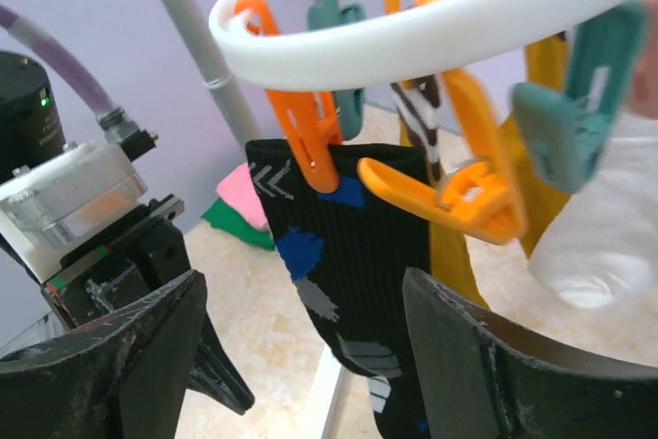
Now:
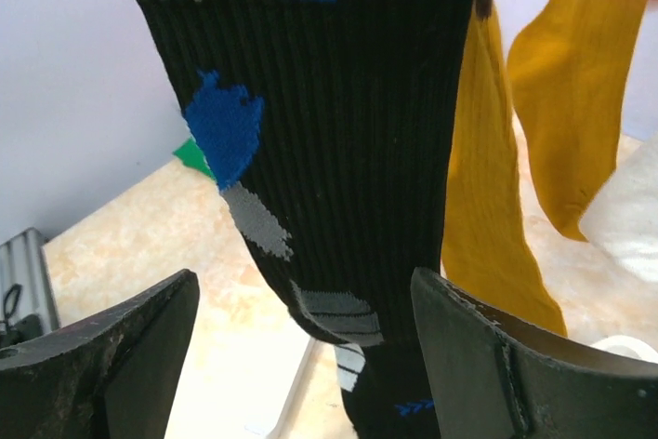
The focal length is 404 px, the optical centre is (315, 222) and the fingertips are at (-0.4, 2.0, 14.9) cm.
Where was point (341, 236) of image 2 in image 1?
[369, 307]
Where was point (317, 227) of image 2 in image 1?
[354, 303]
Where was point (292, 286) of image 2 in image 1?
[337, 337]
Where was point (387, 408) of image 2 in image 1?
[409, 425]
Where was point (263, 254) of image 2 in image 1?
[319, 318]
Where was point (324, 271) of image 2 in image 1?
[359, 328]
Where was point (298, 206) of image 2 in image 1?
[343, 291]
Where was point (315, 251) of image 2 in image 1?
[353, 317]
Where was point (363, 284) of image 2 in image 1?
[386, 336]
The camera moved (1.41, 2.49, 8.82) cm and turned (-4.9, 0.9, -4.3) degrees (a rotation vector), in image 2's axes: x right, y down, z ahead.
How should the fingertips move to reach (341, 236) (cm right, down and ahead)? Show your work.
Match in image 1: (369, 307)
Lens distortion: small
With the camera's turn undone = (369, 307) rotated by (4.9, -0.9, 4.3) degrees = (357, 275)
Disparity in y = 275 - 236 = 39 px
Pixels from centre = 275 - 222 = 53 px
Depth = (focal length · move down - pixels from centre · move ahead) / disparity = (404 · 2.49 - 53 · 8.82) / 39 = (1005.96 - 467.46) / 39 = 538.5 / 39 = 13.8 cm
Right of the camera = (x - centre x) · depth / focal length = (341 - 315) · 13.8 / 404 = 0.9 cm
Down from the camera = (y - centre y) · depth / focal length = (236 - 222) · 13.8 / 404 = 0.5 cm
Offset = (right, down, depth) - fingertips = (0.9, 0.5, 13.8) - (-0.4, 2.0, 14.9) = (1.3, -1.5, -1.1) cm
Between the fingers? maybe
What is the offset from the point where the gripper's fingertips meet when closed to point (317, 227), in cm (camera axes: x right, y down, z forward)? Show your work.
Match in image 1: (354, 303)
Lens distortion: small
With the camera's turn undone = (354, 303) rotated by (4.9, -0.9, 4.3) degrees = (342, 270)
Disparity in y = 270 - 227 = 43 px
Pixels from centre = 270 - 222 = 48 px
Depth = (focal length · move down - pixels from centre · move ahead) / disparity = (404 · 2.49 - 48 · 8.82) / 43 = (1005.96 - 423.36) / 43 = 582.6 / 43 = 13.5 cm
Right of the camera = (x - centre x) · depth / focal length = (317 - 315) · 13.5 / 404 = 0.1 cm
Down from the camera = (y - centre y) · depth / focal length = (227 - 222) · 13.5 / 404 = 0.2 cm
Offset = (right, down, depth) - fingertips = (0.1, 0.2, 13.5) - (-0.4, 2.0, 14.9) = (0.5, -1.8, -1.4) cm
Between the fingers? no
